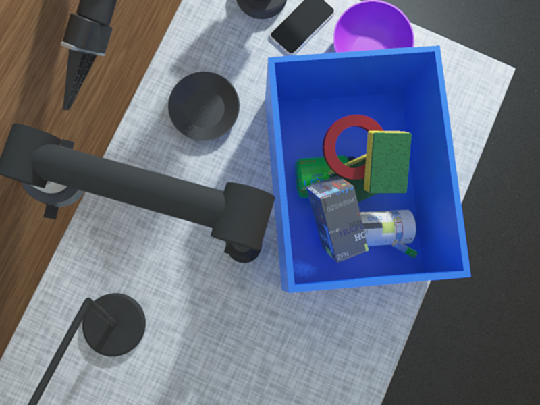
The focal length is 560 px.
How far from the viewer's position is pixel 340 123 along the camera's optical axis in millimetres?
987

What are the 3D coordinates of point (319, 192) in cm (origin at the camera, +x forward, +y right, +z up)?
(96.9, 8.6, 1.8)

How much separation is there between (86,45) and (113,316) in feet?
1.67

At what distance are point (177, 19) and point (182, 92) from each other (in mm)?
167

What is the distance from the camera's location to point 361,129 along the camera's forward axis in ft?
3.83

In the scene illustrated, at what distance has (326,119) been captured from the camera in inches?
45.92

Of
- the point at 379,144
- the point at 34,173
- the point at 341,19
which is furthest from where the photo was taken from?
the point at 341,19

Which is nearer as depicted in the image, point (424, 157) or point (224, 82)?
point (424, 157)

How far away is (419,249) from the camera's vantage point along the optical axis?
1135 millimetres

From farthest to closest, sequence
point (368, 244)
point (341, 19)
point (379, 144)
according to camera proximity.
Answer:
point (341, 19) > point (368, 244) > point (379, 144)

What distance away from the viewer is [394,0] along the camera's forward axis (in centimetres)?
211.4

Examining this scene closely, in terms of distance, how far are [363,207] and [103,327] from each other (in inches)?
22.36

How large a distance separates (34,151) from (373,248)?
0.71m

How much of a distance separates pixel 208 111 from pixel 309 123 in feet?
0.70

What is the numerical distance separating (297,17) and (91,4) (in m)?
0.45

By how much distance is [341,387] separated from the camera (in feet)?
3.60

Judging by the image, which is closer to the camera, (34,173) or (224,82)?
(34,173)

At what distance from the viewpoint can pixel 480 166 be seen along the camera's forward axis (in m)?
2.04

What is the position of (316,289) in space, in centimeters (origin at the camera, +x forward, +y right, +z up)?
(90.3, 7.6, -14.1)

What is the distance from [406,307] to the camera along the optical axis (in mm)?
1121

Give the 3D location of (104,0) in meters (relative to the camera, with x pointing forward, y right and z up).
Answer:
(0.921, -0.274, 0.334)

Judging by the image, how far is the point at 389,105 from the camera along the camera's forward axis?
1175 mm
